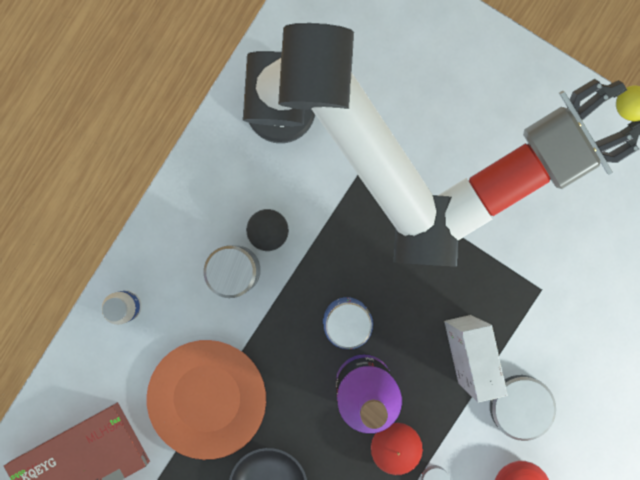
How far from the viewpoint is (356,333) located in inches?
58.06

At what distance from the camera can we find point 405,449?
1.517 metres

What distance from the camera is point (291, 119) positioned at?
4.452 feet

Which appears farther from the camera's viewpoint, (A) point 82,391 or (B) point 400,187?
(A) point 82,391

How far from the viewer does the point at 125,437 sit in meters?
1.539

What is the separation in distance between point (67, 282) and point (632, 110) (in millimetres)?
1434

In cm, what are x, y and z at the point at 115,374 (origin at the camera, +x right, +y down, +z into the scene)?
(-27.7, 18.2, 157.9)

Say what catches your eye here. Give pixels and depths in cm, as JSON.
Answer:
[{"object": "can", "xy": [524, 408], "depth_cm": 154.4}]

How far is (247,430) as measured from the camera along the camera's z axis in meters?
1.566

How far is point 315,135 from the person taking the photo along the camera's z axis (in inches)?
62.23

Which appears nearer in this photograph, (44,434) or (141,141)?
(44,434)

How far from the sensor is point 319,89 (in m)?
1.161

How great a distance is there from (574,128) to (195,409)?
0.637m

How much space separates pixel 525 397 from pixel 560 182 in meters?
0.361

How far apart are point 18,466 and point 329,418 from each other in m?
0.416

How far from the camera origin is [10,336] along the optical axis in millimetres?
2408

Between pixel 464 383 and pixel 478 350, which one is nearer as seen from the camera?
pixel 478 350

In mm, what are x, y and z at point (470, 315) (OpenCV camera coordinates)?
(203, 102, 1574)
